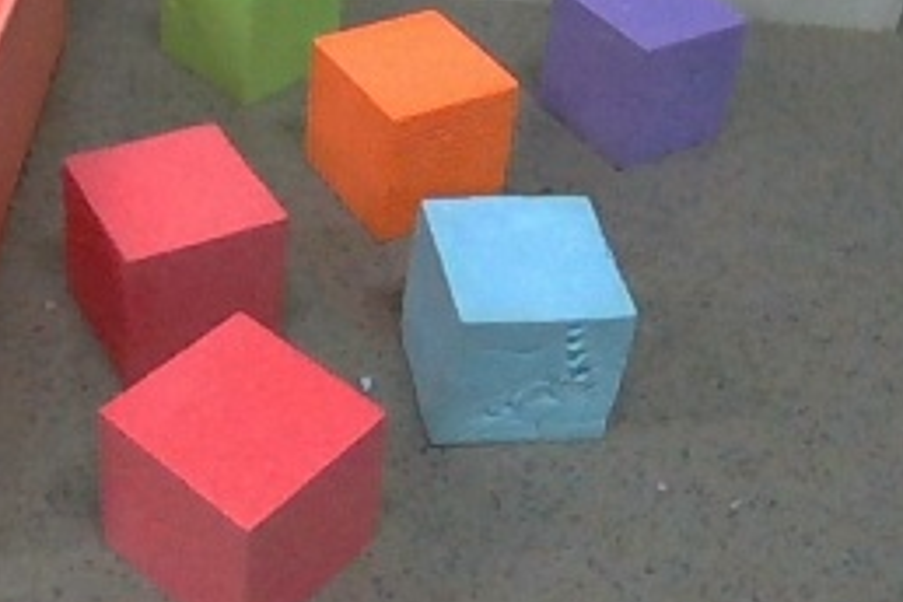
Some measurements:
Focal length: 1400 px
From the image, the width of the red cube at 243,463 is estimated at 8.0 cm.
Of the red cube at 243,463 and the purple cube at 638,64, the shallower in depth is the red cube.
